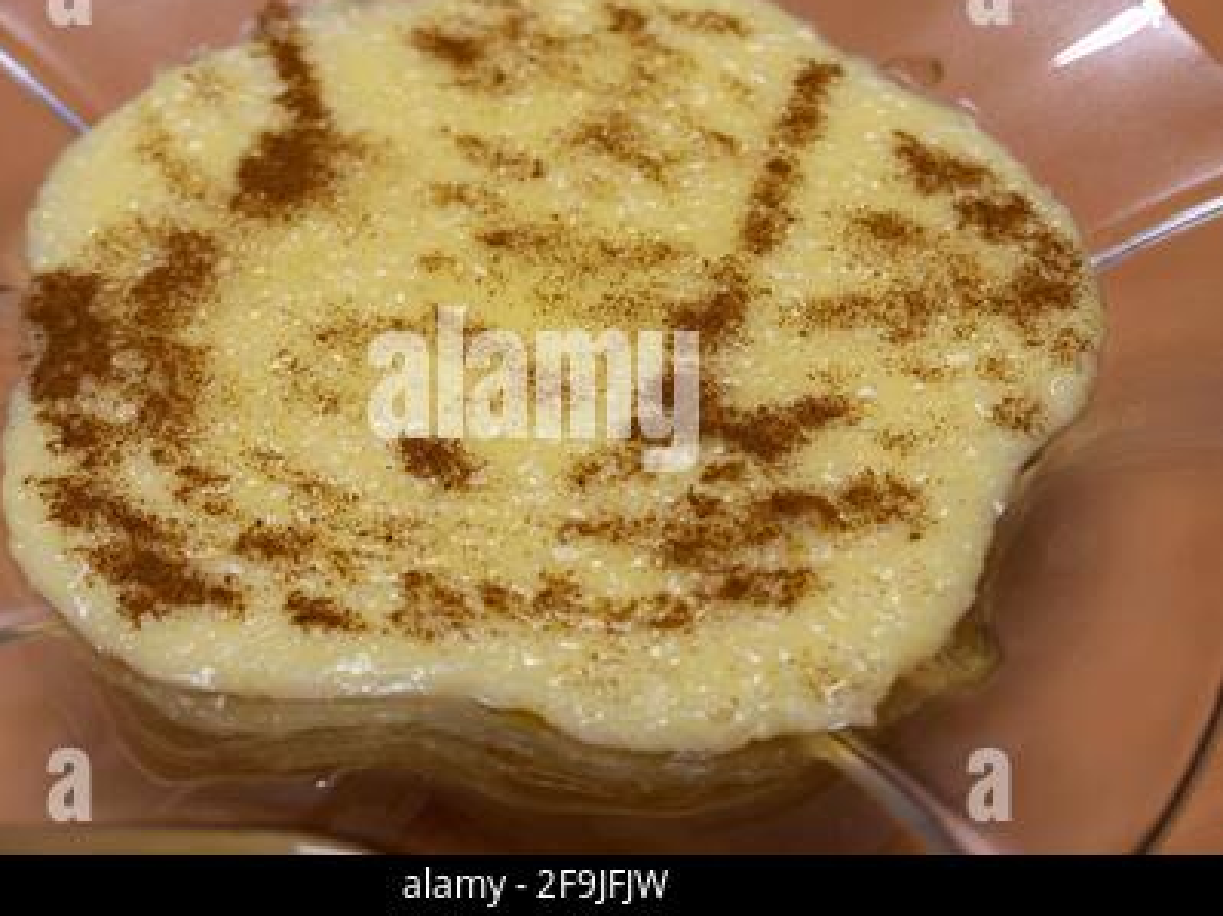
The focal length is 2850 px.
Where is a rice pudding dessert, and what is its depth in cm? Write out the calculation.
Position in the image: (537, 231)
Edges: (32, 369), (1098, 341)
Apparent span = √((1098 - 32)² + (369 - 341)²) = 1066 px
True span ≈ 13.5 cm
Depth = focal length · true span / apparent span = 2850 · 13.5 / 1066 = 36.1 cm
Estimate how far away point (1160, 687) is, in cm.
32.8
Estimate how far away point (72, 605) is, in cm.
33.8
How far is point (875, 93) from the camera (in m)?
0.392
